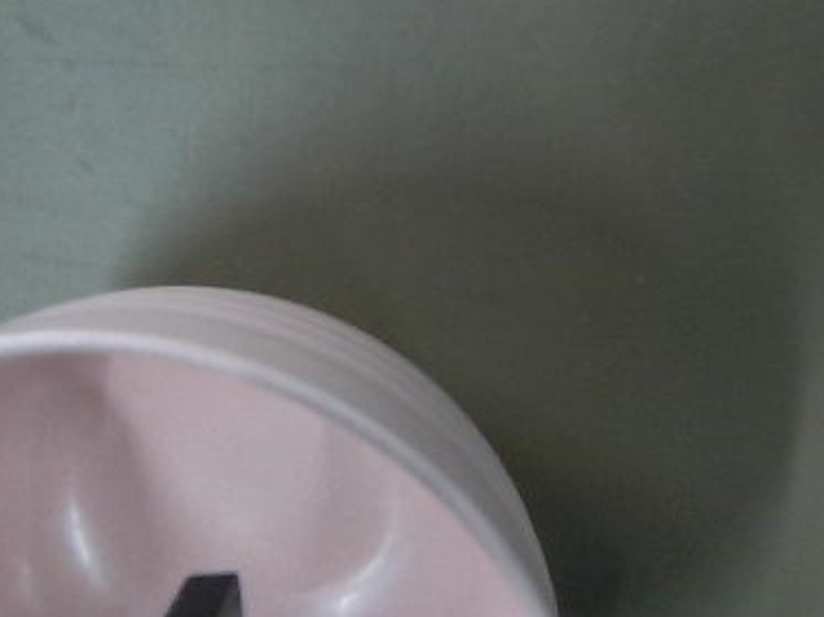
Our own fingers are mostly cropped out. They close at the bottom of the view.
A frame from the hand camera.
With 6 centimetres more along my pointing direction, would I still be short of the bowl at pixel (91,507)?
no
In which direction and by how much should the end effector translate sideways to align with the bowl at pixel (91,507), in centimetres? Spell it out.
nine centimetres left
